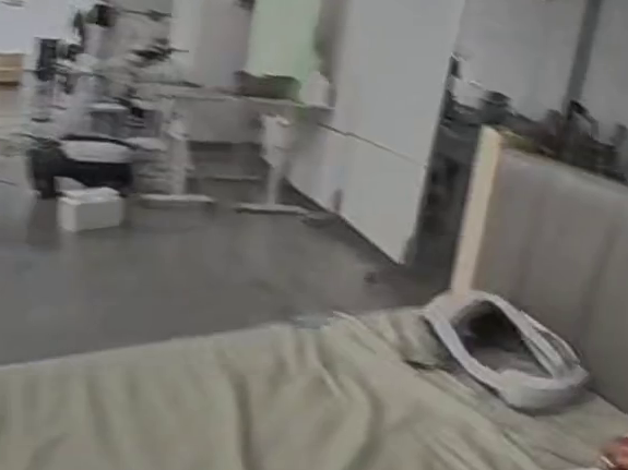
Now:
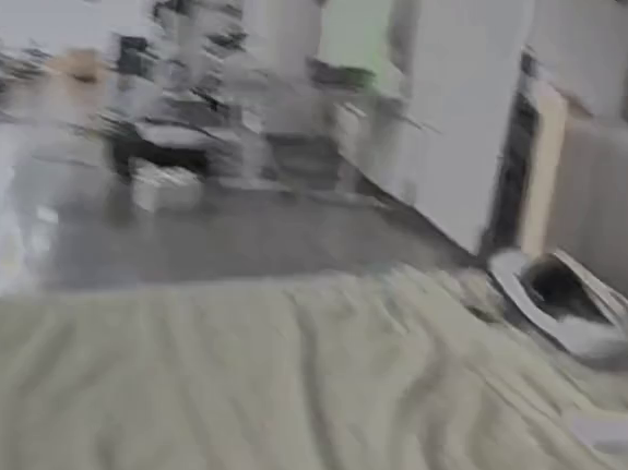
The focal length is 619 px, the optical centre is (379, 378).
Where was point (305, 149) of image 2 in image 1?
[229, 156]
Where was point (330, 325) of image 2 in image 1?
[267, 392]
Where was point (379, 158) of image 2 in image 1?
[304, 165]
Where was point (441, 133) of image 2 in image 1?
[368, 141]
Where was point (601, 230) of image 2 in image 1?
[537, 268]
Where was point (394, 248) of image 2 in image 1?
[320, 259]
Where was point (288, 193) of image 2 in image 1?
[212, 204]
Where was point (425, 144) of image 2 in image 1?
[351, 151]
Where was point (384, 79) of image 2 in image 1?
[311, 87]
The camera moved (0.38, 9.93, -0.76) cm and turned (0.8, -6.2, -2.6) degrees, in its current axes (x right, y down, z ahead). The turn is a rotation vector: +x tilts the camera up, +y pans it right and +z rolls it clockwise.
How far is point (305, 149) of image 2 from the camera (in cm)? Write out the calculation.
Same point in image 1: (229, 156)
Lens distortion: too large to triangulate
Estimated depth ≈ 492.6 cm
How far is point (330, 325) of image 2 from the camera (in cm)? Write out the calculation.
Same point in image 1: (267, 392)
Lens distortion: small
Without the rotation = (267, 392) rotated by (-0.8, 6.2, 2.6) degrees = (334, 397)
Parallax in y = 397 - 325 = 72 px
Pixels from centre = 397 - 378 = 19 px
Depth = (focal length × move down - pixels from centre × move ahead) / parallax = (619 × 9.93 - 19 × (-0.76)) / 72 = (6146.67 - (-14.44)) / 72 = 6161.11 / 72 = 85.6 cm
